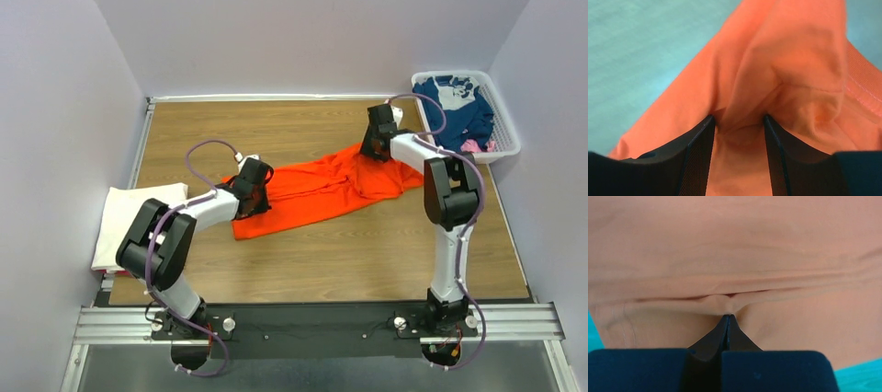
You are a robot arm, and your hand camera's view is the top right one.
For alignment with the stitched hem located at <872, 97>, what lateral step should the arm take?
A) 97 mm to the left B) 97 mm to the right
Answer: B) 97 mm to the right
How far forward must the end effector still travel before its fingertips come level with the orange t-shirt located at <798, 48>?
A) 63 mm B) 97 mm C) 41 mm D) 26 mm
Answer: D) 26 mm
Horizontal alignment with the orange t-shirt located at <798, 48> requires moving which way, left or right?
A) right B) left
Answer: A) right
